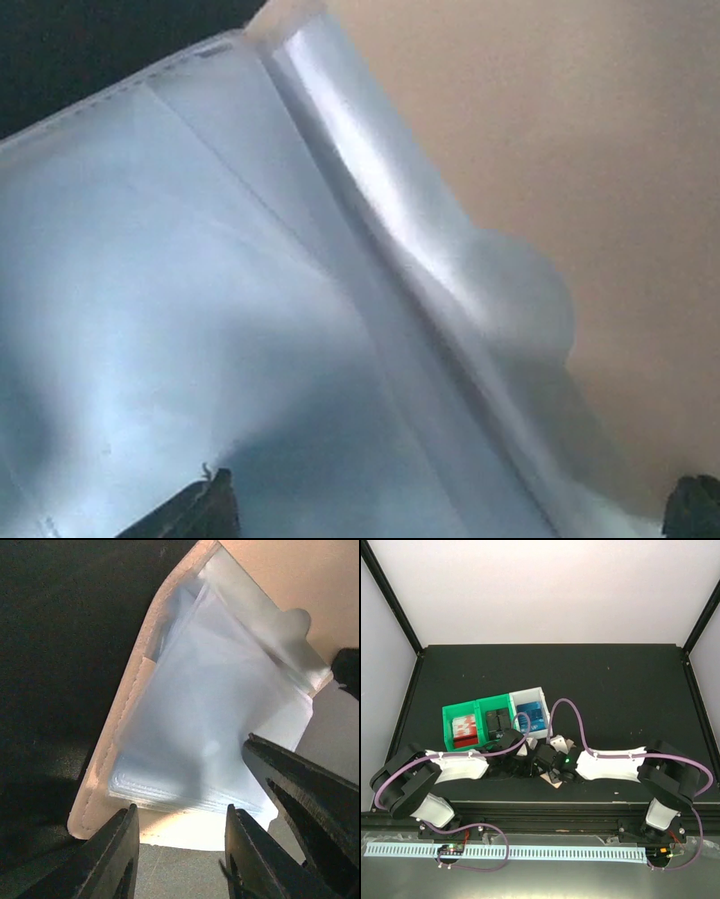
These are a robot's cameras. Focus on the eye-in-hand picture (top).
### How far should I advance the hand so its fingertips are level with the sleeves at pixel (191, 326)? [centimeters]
~0.8 cm.

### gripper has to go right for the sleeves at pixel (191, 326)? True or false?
False.

